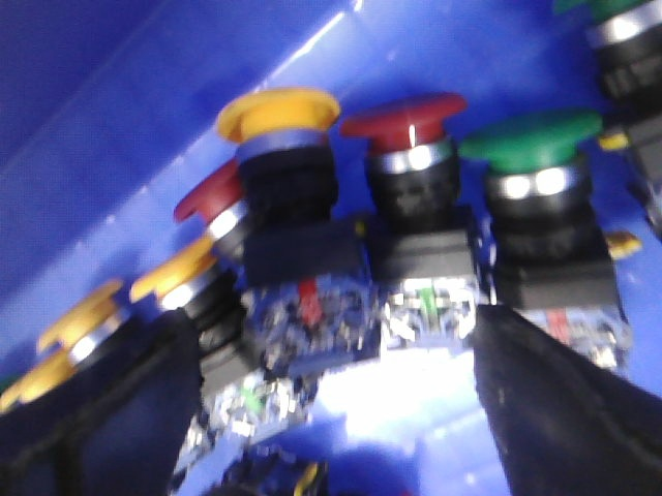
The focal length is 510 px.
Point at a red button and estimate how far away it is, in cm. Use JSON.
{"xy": [404, 111], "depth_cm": 14.4}
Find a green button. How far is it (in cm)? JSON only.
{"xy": [531, 140], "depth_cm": 13.4}
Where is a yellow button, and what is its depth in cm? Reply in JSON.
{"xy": [276, 111], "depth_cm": 15.7}
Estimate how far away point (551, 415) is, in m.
0.083
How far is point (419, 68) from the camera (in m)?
0.171
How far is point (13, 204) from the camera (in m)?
0.224
